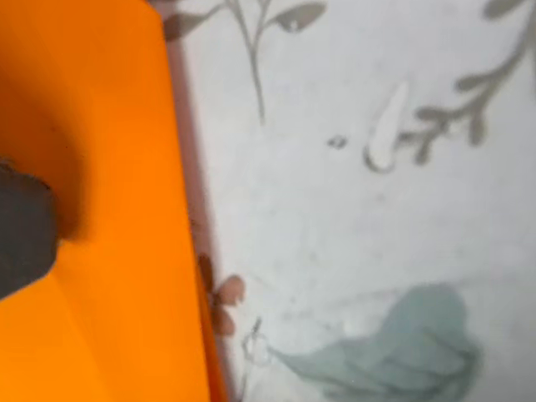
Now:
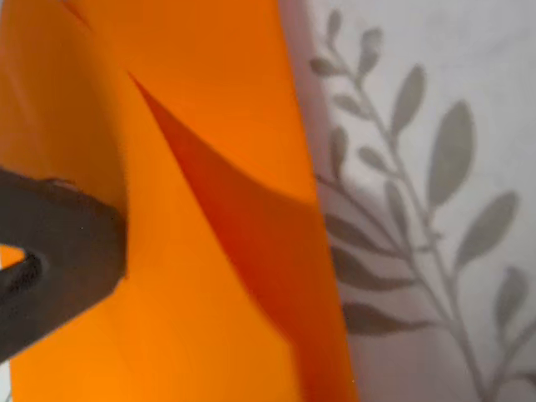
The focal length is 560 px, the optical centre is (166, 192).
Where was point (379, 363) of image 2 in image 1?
[188, 56]
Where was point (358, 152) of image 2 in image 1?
out of view
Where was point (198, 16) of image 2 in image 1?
out of view
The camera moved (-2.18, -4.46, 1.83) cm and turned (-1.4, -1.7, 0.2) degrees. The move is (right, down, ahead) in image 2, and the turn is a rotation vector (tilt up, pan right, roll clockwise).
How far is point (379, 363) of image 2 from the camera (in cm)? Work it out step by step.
Match in image 1: (188, 56)
Lens distortion: small, but non-square pixels can throw off triangulation
Estimated depth ≈ 7.4 cm
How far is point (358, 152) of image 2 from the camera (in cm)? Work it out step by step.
Match in image 1: out of view, so can't triangulate
Estimated depth ≈ 7.4 cm
